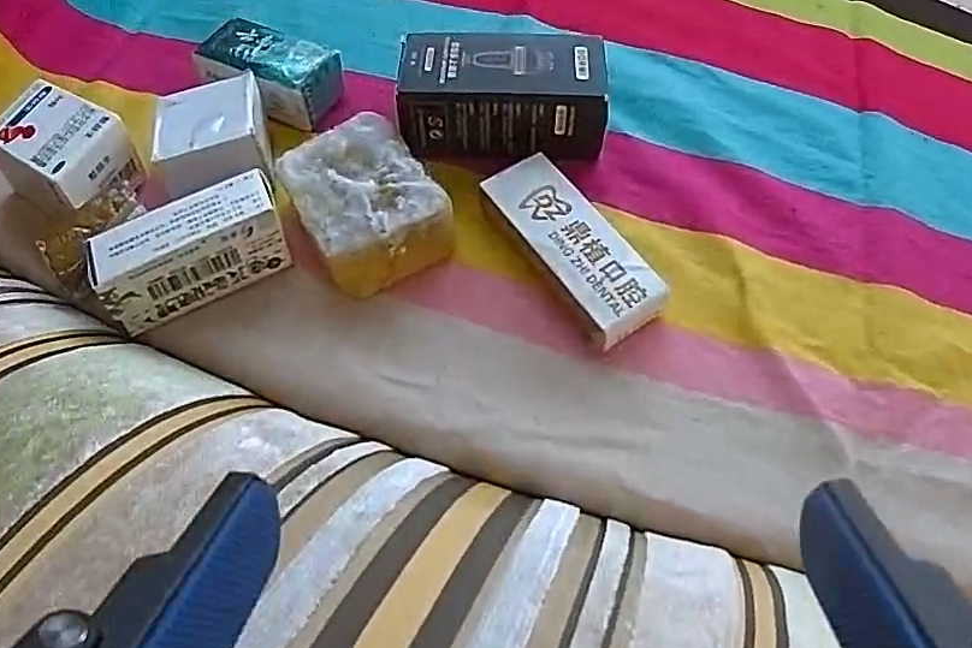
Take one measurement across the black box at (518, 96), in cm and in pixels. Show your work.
Actual size ≈ 8.1 cm
Edge pixels: (396, 95), (607, 97)
Apparent size = √((607 − 396)² + (97 − 95)²) = 211 px
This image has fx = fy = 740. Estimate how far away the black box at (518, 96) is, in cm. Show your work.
Depth = focal length × actual size / apparent size = 740 × 8.1 / 211 = 28.4 cm
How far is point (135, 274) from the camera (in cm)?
23.2
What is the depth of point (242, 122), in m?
0.268
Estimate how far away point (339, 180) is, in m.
0.254
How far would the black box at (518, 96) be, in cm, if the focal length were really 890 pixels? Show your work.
Depth = focal length × actual size / apparent size = 890 × 8.1 / 211 = 34.2 cm
